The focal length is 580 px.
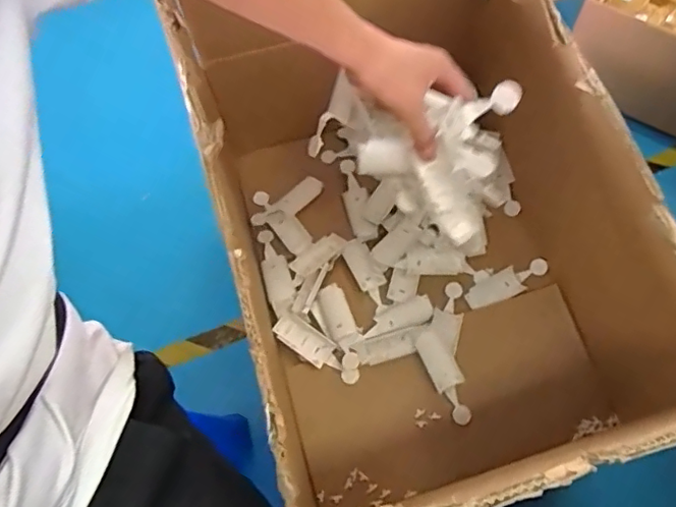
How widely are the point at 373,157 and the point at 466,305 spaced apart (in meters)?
0.354

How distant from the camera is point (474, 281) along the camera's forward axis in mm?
860

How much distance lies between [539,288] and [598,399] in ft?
0.578

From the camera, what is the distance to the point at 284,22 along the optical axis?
0.509 meters

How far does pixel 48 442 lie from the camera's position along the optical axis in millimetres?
364

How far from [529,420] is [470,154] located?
389mm

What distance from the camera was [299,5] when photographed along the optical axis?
1.636 feet

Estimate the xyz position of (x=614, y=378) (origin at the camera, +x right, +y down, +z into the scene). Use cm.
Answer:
(35.6, 16.1, 73.0)

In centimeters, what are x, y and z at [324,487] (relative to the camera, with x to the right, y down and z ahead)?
(-1.7, 30.2, 74.7)

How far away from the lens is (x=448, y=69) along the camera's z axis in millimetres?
545

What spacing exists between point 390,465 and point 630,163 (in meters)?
0.488

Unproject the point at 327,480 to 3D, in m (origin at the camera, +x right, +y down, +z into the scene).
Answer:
(-0.013, 0.295, 0.754)

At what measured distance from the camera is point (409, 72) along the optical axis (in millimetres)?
520

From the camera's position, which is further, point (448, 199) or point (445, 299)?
point (445, 299)

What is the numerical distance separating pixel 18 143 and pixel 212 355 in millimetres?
826

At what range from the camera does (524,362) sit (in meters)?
0.792

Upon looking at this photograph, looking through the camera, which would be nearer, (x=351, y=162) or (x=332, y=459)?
(x=332, y=459)

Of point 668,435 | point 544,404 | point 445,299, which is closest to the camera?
point 668,435

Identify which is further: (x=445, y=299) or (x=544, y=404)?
(x=445, y=299)

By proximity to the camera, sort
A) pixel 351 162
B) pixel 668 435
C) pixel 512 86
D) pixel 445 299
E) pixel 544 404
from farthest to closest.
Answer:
pixel 351 162, pixel 445 299, pixel 544 404, pixel 512 86, pixel 668 435

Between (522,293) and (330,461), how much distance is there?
362 millimetres

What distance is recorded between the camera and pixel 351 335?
804 millimetres

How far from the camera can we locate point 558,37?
530mm
